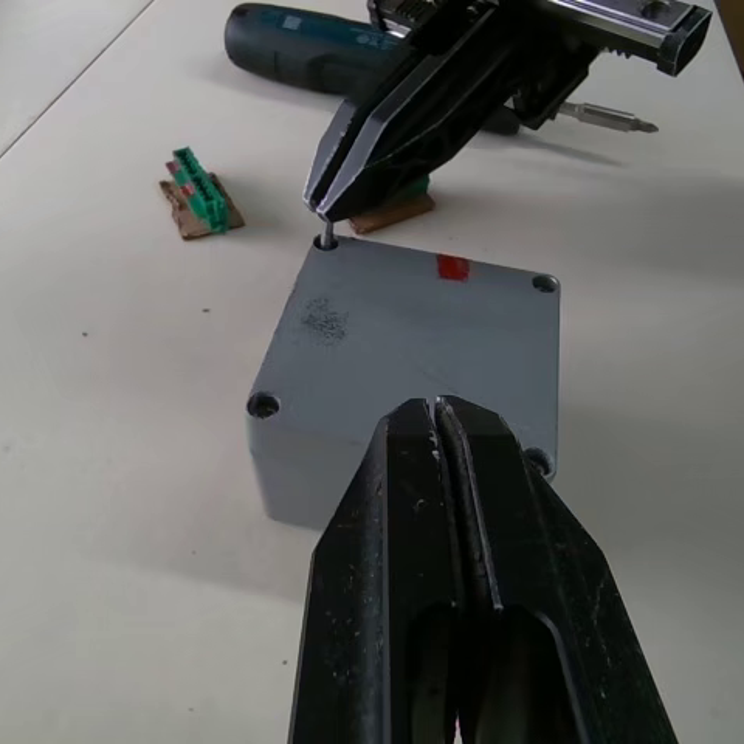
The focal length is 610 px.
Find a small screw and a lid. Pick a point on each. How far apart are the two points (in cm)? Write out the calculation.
Small screw: at (326, 236), depth ≈ 18.4 cm
Lid: at (420, 335), depth ≈ 17.1 cm
Gap across the image ≈ 4.1 cm
Depth gap = 18.4 − 17.1 = 1.3 cm
Straight-line distance = √(gap across the image² + depth gap²) = √(4.1² + 1.3²) = 4.3 cm
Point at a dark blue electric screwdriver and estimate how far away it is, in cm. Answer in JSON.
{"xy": [306, 31], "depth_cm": 32.5}
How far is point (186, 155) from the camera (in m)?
0.278
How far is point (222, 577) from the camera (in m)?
0.181
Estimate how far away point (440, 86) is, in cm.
16.6
